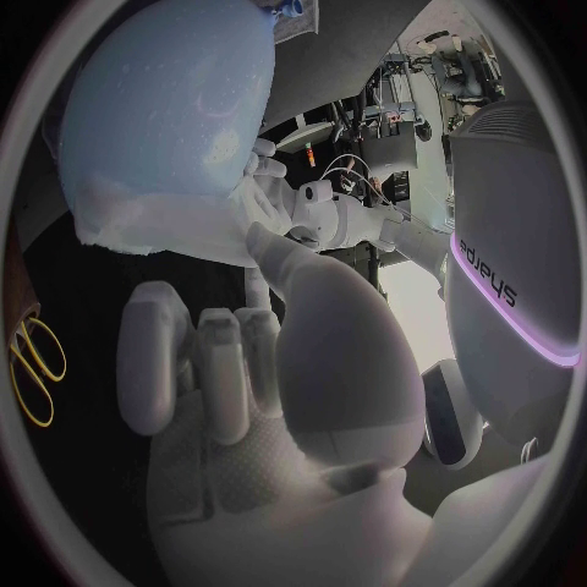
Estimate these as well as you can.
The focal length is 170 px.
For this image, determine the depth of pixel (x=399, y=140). 88.3 centimetres.
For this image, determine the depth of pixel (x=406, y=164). 94.8 centimetres.
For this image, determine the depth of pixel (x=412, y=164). 93.0 centimetres.
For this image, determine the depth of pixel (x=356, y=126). 52.1 centimetres.
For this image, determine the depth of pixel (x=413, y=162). 91.9 centimetres.
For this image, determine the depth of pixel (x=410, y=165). 94.2 centimetres.
